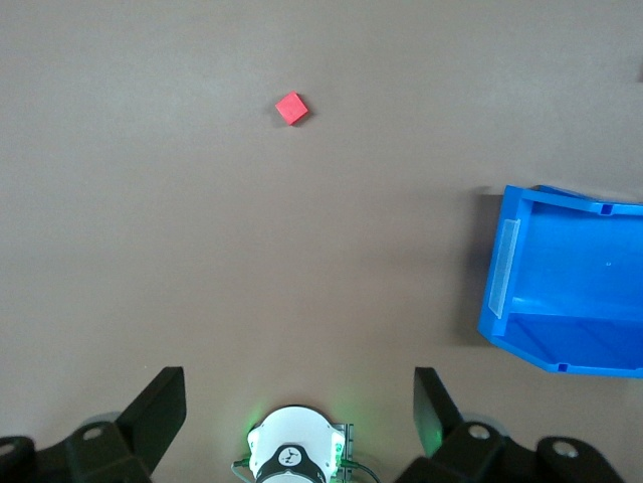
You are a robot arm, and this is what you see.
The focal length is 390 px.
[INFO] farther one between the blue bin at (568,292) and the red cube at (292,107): blue bin
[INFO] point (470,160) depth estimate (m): 0.597
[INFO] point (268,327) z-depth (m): 0.681
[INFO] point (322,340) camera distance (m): 0.683
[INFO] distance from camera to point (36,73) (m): 0.587
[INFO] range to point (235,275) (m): 0.659
